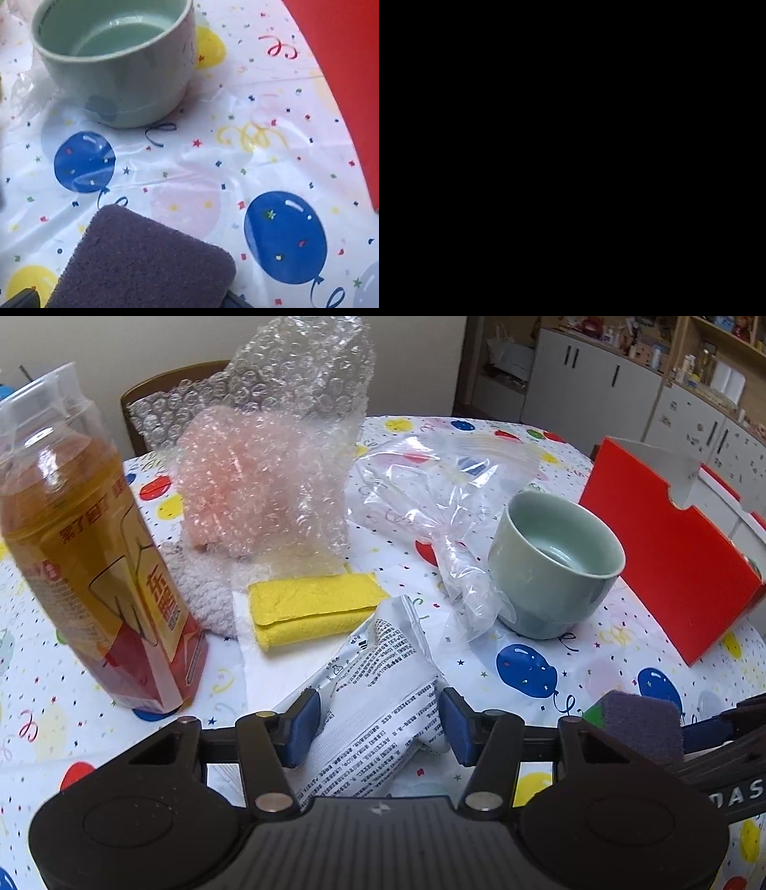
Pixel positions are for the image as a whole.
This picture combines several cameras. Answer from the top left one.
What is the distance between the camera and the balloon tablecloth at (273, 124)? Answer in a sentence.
In camera coordinates, the balloon tablecloth at (273, 124) has a depth of 21.0 centimetres.
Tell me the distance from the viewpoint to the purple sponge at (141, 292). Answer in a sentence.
The distance from the camera to the purple sponge at (141, 292) is 11.7 centimetres.
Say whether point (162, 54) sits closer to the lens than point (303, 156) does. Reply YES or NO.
YES
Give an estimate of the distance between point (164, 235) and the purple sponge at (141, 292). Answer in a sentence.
The segment joining point (164, 235) and the purple sponge at (141, 292) has a length of 2.4 centimetres.
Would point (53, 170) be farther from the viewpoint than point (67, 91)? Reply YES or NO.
YES
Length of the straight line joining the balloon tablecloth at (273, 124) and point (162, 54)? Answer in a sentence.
In the real scene, the balloon tablecloth at (273, 124) and point (162, 54) are separated by 8.8 centimetres, point to point.
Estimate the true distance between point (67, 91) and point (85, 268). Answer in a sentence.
The straight-line distance between point (67, 91) and point (85, 268) is 9.9 centimetres.
